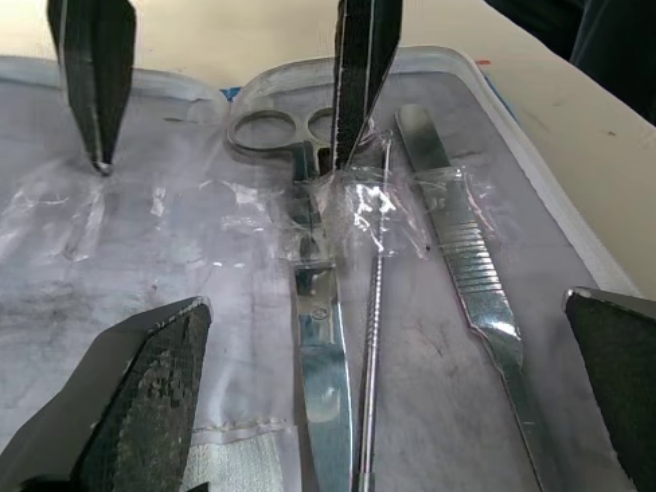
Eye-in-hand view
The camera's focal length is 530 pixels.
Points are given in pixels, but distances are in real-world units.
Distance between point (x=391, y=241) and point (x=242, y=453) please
5.7 centimeters
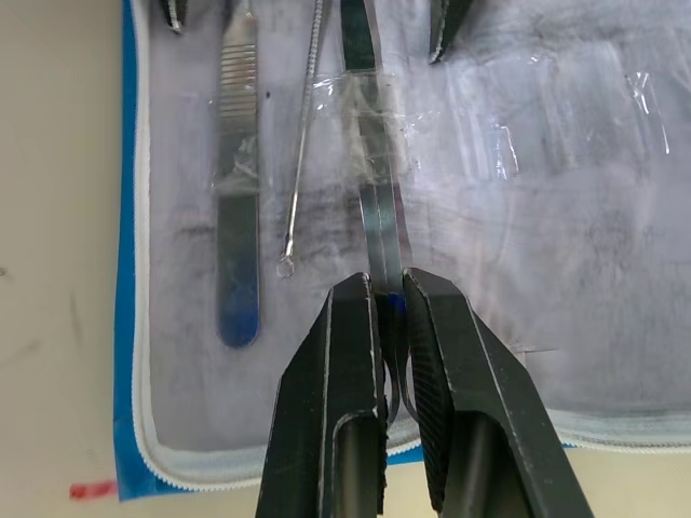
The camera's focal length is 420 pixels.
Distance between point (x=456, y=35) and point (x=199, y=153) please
7.9 centimeters
